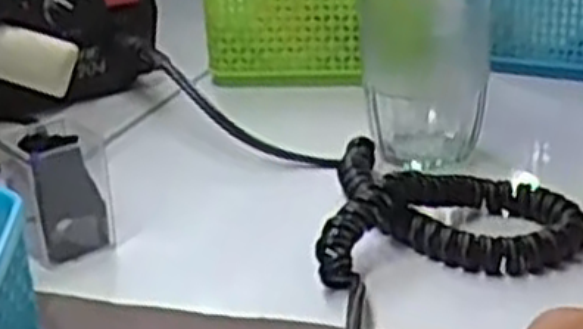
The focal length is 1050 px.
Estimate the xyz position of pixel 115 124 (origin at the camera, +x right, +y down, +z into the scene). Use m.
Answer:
(-0.097, -0.022, 0.587)

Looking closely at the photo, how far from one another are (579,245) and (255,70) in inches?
10.28

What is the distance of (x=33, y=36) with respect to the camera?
47.3 centimetres

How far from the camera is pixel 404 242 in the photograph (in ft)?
1.377

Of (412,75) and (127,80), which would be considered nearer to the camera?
(412,75)

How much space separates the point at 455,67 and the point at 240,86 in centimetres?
15.3

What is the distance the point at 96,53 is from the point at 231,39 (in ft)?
0.251

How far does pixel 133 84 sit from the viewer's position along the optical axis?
627mm

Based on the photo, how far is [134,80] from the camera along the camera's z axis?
2.048 ft

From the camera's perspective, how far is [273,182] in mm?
503

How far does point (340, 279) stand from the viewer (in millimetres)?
392

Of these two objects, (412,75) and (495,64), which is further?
(495,64)

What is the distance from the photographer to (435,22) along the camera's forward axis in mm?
509

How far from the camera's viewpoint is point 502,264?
400 mm

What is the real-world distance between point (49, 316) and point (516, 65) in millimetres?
337

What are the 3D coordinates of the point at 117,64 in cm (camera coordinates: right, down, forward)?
(-10.0, -5.7, 61.2)

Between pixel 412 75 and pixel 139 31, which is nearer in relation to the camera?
pixel 412 75

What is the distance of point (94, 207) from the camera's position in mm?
430

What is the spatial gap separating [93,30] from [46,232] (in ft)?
0.650

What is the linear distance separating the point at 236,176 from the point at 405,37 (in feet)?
0.347

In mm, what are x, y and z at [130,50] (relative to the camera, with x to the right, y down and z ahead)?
(-91, -64, 600)
